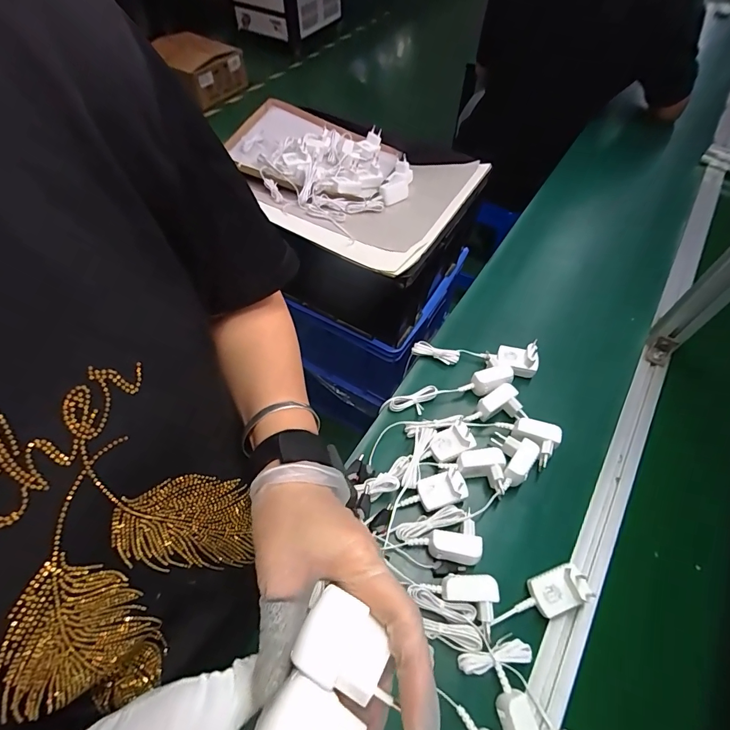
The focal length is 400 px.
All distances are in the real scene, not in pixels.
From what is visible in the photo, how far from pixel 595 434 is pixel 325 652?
51.0 cm

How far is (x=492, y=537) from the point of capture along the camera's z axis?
0.510 meters

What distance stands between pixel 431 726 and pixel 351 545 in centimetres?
8.2

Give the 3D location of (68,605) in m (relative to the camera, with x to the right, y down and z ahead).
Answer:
(-0.140, 0.113, 0.188)

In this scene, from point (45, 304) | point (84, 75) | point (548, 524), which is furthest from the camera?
point (548, 524)

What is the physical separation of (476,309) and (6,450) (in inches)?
28.58

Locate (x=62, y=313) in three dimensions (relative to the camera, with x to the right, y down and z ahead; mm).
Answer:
(-210, -36, 277)

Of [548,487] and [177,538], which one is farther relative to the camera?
[548,487]

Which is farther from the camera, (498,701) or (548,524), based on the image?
(548,524)

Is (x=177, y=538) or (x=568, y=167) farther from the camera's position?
(x=568, y=167)

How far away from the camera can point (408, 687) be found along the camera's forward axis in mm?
178

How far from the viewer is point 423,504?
507 mm

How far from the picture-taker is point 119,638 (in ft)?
0.749

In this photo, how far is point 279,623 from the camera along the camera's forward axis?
20.6 cm

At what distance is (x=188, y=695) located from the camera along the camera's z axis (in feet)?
0.679

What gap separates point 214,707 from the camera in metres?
0.200

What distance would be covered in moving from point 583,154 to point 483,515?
1.047 meters

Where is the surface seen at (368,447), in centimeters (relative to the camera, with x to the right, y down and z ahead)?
(0.6, 11.6, 56.1)

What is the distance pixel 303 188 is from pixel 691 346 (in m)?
0.774

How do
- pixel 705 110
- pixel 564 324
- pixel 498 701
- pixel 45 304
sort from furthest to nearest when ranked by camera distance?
pixel 705 110, pixel 564 324, pixel 498 701, pixel 45 304

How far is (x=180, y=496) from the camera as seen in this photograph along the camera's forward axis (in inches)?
9.11

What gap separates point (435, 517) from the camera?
50.1cm

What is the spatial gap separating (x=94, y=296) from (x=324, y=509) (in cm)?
21.1
